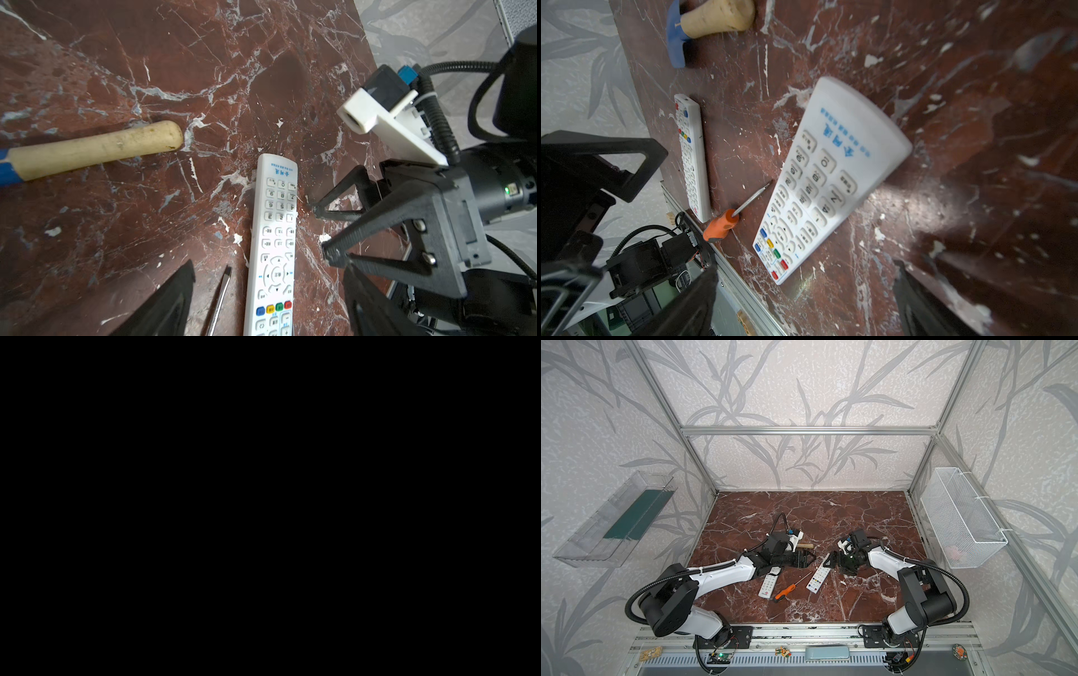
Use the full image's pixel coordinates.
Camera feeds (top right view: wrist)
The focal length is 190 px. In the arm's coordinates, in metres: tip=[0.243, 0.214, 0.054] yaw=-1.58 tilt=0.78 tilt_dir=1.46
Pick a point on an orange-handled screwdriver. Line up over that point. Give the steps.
Orange-handled screwdriver: pixel (721, 227)
Going straight down, the gripper lands at: (850, 229)
Offset right in the picture ≈ -0.169 m
Offset up in the picture ≈ -0.078 m
Picture right, in the arm's axes = (cos(yaw), sin(yaw)) = (cos(-1.58), sin(-1.58)) = (-0.009, -1.000)
Picture up, in the arm's axes = (-sin(yaw), cos(yaw)) = (1.000, -0.009)
Move = offset right · picture right + offset up · picture up = -0.169 · (-0.009, -1.000) + (-0.078) · (1.000, -0.009) = (-0.076, 0.170) m
Goal = tip + move = (0.243, 0.214) + (-0.076, 0.170) = (0.167, 0.384) m
Distance to move = √((-0.076)² + 0.170²) = 0.186 m
Lined up before moving (within 0.02 m)? 0.186 ≥ 0.02, so no
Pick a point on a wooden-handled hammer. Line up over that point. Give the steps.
Wooden-handled hammer: pixel (703, 26)
Going straight down, the gripper lands at: (850, 229)
Offset right in the picture ≈ -0.131 m
Offset up in the picture ≈ 0.122 m
Picture right, in the arm's axes = (cos(yaw), sin(yaw)) = (cos(-1.58), sin(-1.58)) = (-0.009, -1.000)
Picture up, in the arm's axes = (-sin(yaw), cos(yaw)) = (1.000, -0.009)
Move = offset right · picture right + offset up · picture up = -0.131 · (-0.009, -1.000) + 0.122 · (1.000, -0.009) = (0.123, 0.130) m
Goal = tip + move = (0.243, 0.214) + (0.123, 0.130) = (0.366, 0.344) m
Distance to move = √(0.123² + 0.130²) = 0.179 m
Lined up before moving (within 0.02 m)? 0.179 ≥ 0.02, so no
